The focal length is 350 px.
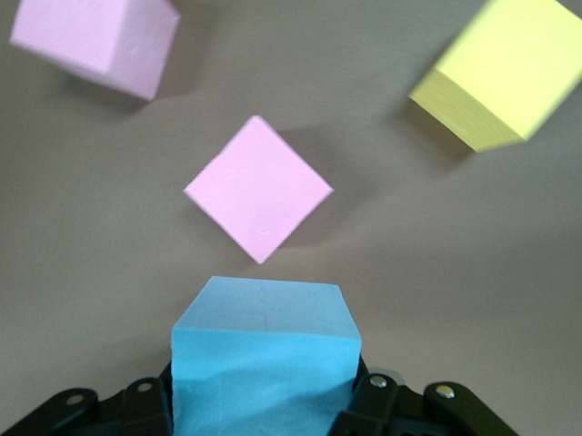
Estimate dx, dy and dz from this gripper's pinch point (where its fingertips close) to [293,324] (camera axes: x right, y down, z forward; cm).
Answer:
(1.1, -2.5, -4.6)

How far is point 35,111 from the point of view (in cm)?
26.3

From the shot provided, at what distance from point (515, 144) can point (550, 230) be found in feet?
0.214

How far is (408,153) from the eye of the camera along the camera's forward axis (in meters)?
0.247

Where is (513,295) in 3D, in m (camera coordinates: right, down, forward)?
(0.158, 0.055, 0.249)

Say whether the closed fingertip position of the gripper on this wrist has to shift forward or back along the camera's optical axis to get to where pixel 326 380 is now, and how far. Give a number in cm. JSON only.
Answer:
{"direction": "back", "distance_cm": 5.2}

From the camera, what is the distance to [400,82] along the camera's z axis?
0.798ft

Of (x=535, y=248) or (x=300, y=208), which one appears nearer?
(x=300, y=208)

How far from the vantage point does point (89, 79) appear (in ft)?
0.834

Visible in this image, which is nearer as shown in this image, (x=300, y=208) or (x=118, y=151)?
(x=300, y=208)

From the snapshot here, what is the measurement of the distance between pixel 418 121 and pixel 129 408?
232 millimetres

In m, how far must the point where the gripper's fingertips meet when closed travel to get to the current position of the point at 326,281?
0.101

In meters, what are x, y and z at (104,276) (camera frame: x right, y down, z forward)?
(-0.146, 0.044, 0.271)

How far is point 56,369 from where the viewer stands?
0.919ft

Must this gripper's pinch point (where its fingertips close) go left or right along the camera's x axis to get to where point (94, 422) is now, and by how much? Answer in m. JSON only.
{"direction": "left", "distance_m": 0.048}

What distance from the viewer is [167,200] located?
0.859 feet

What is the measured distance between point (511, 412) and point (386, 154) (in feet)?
0.692

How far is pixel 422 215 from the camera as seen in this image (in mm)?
249

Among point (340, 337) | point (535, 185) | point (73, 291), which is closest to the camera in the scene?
point (340, 337)

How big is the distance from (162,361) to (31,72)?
0.240 meters

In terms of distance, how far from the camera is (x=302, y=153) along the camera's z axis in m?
0.253

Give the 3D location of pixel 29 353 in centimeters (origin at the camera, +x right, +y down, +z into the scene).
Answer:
(-21.2, 10.8, 28.1)

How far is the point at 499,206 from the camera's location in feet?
0.805

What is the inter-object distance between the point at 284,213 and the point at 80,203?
17.3 centimetres

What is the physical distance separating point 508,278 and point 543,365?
0.069m

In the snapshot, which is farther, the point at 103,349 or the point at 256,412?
the point at 103,349

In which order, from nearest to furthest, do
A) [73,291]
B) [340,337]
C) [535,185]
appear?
[340,337] < [535,185] < [73,291]
